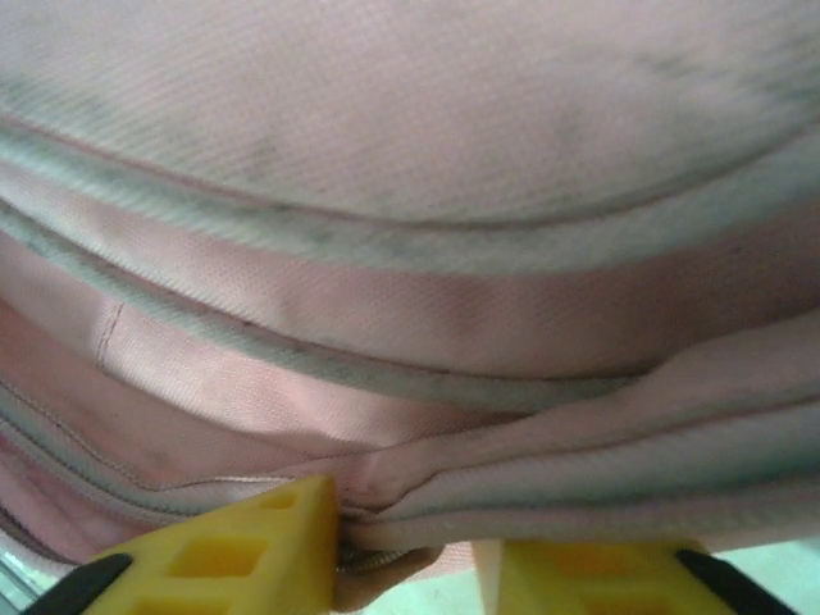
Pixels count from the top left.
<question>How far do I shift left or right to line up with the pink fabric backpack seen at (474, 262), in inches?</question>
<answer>right: 0.3</answer>
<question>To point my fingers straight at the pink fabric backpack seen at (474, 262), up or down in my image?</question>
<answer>up</answer>
